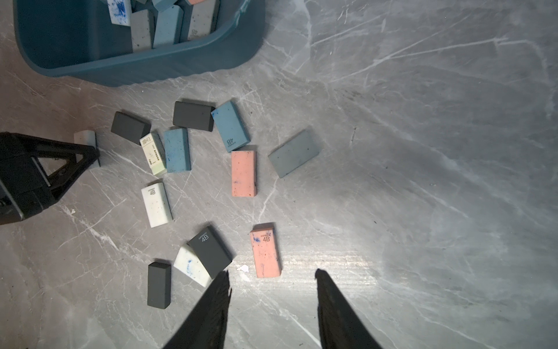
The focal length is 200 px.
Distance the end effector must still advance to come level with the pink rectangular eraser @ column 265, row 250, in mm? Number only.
81
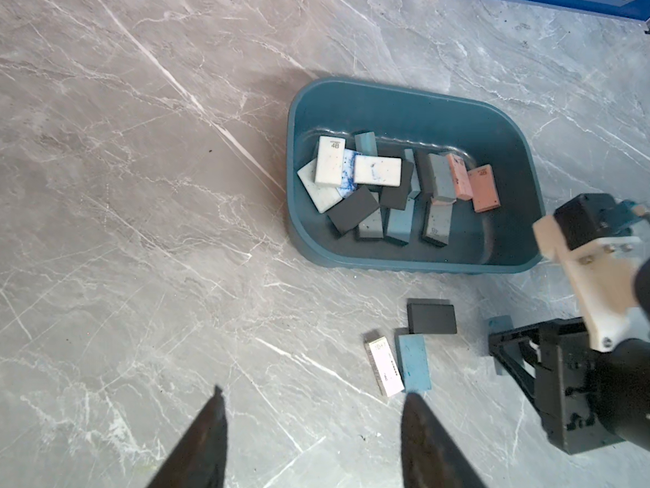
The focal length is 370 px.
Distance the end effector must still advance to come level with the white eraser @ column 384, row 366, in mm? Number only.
161
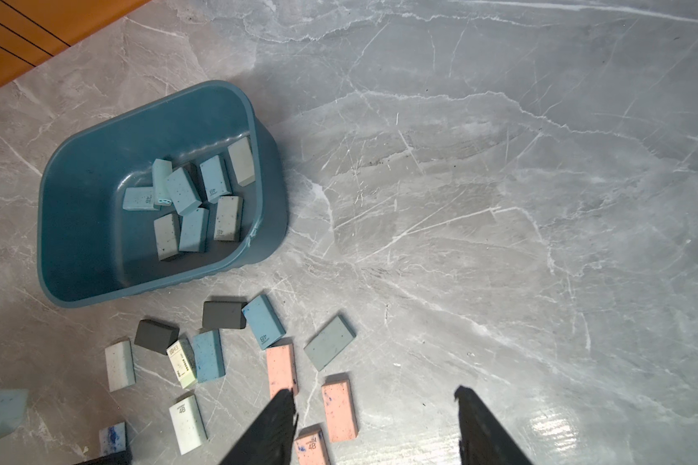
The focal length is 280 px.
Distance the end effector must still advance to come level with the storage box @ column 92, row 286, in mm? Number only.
182
